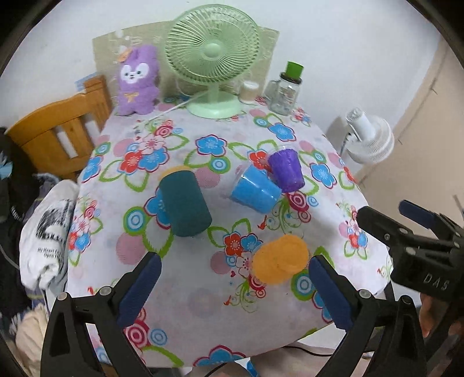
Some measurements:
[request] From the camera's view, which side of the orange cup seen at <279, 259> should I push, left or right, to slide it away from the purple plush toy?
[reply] left
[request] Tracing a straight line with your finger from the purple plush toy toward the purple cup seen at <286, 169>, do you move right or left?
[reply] right
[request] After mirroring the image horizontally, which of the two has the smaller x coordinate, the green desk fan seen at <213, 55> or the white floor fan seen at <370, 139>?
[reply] the white floor fan
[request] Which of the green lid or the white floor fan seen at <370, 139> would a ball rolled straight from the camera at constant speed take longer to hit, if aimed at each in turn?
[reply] the white floor fan
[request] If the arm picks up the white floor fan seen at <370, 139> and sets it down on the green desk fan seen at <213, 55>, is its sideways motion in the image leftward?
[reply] yes
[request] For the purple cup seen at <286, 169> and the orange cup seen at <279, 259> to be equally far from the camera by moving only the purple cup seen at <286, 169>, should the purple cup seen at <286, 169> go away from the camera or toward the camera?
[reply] toward the camera
